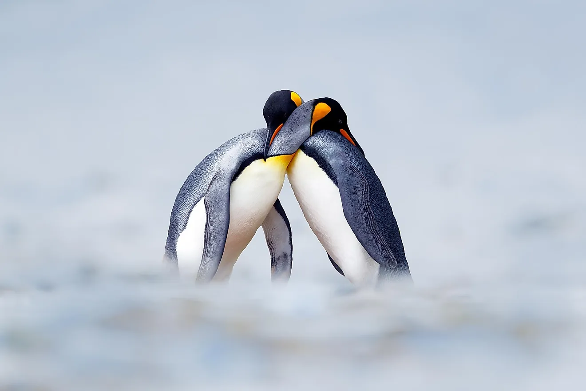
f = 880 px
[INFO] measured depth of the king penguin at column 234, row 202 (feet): 9.1
